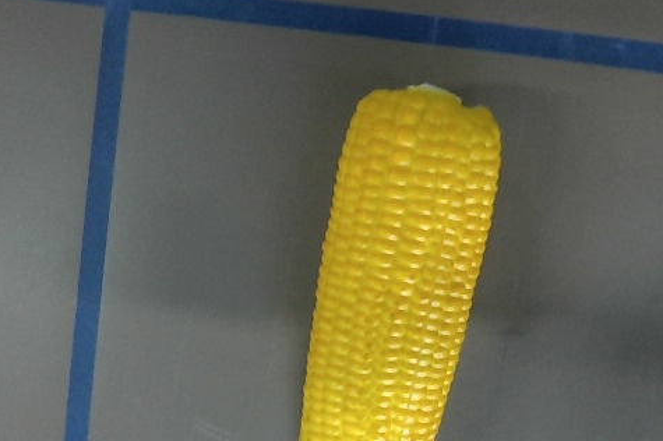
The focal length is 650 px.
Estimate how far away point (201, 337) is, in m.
0.246
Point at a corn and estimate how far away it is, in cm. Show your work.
Location: (401, 364)
Edge pixels: (311, 325), (460, 353)
Size in the image = sqrt((460 - 311)**2 + (353 - 325)**2) = 152 px
True size ~ 4.8 cm
Distance from the camera = focal length * true size / size in the image = 650 * 4.8 / 152 = 20.5 cm
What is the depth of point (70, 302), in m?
0.250
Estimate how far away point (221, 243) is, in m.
0.242
